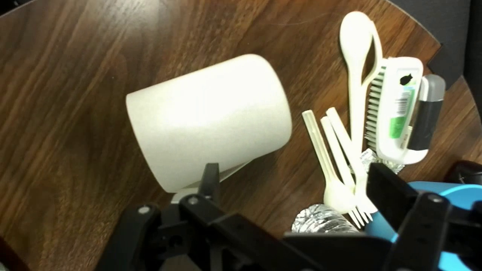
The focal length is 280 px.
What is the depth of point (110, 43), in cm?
21.7
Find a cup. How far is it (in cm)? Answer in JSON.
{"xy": [209, 117], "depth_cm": 17.7}
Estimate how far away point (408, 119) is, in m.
0.29
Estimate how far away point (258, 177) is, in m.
0.30
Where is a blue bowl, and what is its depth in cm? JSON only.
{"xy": [462, 194], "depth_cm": 33.1}
